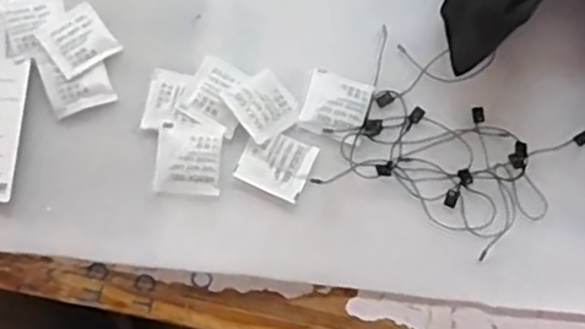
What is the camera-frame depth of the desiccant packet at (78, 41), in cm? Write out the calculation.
Edge pixels: (59, 12), (97, 66)
True span parallel to the image plane: about 4.2 cm
Span in the image = sqrt((97 - 59)^2 + (66 - 12)^2) = 66 px
Focal length: about 750 px
Distance from the camera = focal length * true span / span in the image = 750 * 4.2 / 66 = 47.7 cm
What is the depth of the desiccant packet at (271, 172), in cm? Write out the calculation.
Edge pixels: (244, 148), (308, 179)
True span parallel to the image plane: about 4.3 cm
Span in the image = sqrt((308 - 244)^2 + (179 - 148)^2) = 71 px
Distance from the camera = focal length * true span / span in the image = 750 * 4.3 / 71 = 45.4 cm
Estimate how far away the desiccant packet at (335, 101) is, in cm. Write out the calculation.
Edge pixels: (304, 96), (366, 116)
True span parallel to the image plane: about 4.1 cm
Span in the image = sqrt((366 - 304)^2 + (116 - 96)^2) = 65 px
Distance from the camera = focal length * true span / span in the image = 750 * 4.1 / 65 = 47.3 cm
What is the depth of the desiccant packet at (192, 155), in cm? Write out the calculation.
Edge pixels: (189, 123), (189, 196)
True span parallel to the image plane: about 4.4 cm
Span in the image = 196 - 123 = 73 px
Distance from the camera = focal length * true span / span in the image = 750 * 4.4 / 73 = 45.2 cm
